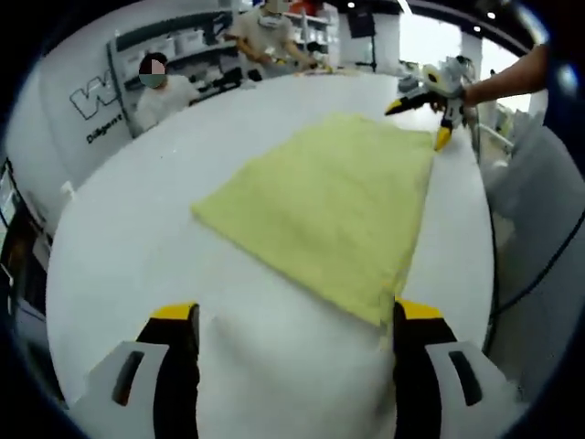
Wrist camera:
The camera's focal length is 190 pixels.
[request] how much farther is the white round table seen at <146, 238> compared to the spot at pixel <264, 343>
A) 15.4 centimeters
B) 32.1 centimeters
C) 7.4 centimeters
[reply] C
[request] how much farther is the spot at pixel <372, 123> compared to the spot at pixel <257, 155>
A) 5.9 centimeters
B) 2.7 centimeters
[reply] A
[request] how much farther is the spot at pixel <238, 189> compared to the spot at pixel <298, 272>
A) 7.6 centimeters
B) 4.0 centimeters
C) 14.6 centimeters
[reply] A
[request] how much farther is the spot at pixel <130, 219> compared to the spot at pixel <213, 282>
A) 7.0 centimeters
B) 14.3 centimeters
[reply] A
